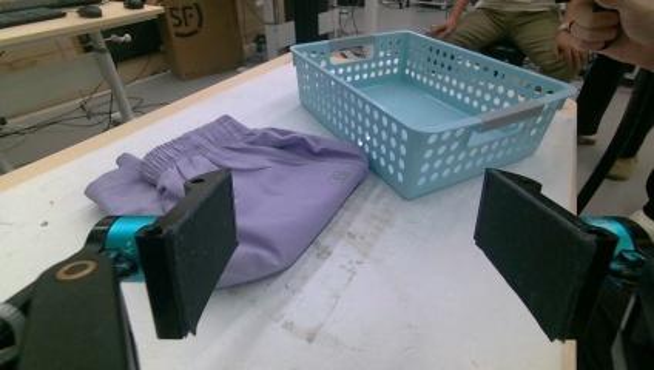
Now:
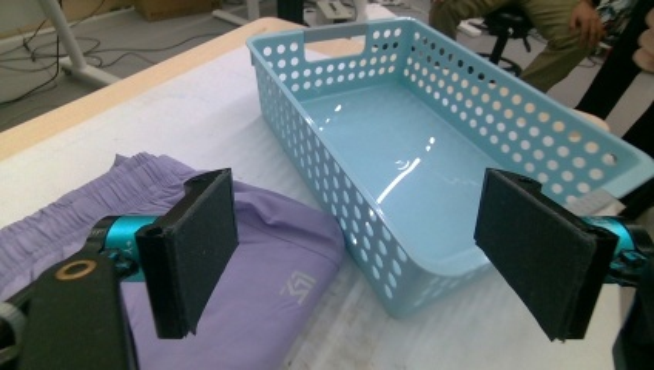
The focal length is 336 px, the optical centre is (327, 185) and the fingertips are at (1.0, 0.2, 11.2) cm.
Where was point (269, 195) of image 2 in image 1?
[314, 136]
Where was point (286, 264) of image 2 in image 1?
[327, 170]
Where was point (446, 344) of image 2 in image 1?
[443, 211]
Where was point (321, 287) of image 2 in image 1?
[354, 179]
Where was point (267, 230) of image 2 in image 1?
[313, 157]
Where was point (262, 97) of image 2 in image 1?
[302, 87]
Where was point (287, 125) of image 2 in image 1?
[322, 98]
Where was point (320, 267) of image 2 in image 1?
[352, 169]
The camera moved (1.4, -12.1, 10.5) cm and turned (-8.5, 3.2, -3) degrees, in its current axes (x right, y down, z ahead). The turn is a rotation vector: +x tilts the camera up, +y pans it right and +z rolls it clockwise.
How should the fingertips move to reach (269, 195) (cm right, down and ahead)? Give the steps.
Same point in image 1: (314, 136)
Lens distortion: small
With the camera's turn undone = (314, 136) rotated by (8.5, -3.2, 3) degrees = (298, 82)
Disparity in y = 82 − 195 = -113 px
Pixels from centre = 82 − 185 = -103 px
Depth = (focal length × move down − pixels from centre × move ahead) / disparity = (336 × (-12.1) − (-103) × 10.5) / (-113) = (-4065.6 − (-1081.5)) / (-113) = -2984.1 / (-113) = 26.4 cm
Right of the camera = (x − centre x) × depth / focal length = (269 − 327) × 26.4 / 336 = -4.6 cm
Down from the camera = (y − centre y) × depth / focal length = (195 − 185) × 26.4 / 336 = 0.8 cm
From the fingertips = (right, down, depth) − fingertips = (-4.6, 0.8, 26.4) − (1.0, 0.2, 11.2) = (-5.6, 0.6, 15.2) cm
If I closed now, would that point be between the fingertips? no
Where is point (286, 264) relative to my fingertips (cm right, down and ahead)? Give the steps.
Same point in image 1: (327, 170)
Lens distortion: small
With the camera's turn undone = (327, 170) rotated by (8.5, -3.2, 3) degrees = (310, 119)
Disparity in y = 119 − 264 = -145 px
Pixels from centre = 119 − 185 = -66 px
Depth = (focal length × move down − pixels from centre × move ahead) / disparity = (336 × (-12.1) − (-66) × 10.5) / (-145) = (-4065.6 − (-693)) / (-145) = -3372.6 / (-145) = 23.3 cm
Right of the camera = (x − centre x) × depth / focal length = (286 − 327) × 23.3 / 336 = -2.8 cm
Down from the camera = (y − centre y) × depth / focal length = (264 − 185) × 23.3 / 336 = 5.5 cm
From the fingertips = (right, down, depth) − fingertips = (-2.8, 5.5, 23.3) − (1.0, 0.2, 11.2) = (-3.8, 5.3, 12.1) cm
If I closed now, would that point be between the fingertips? no
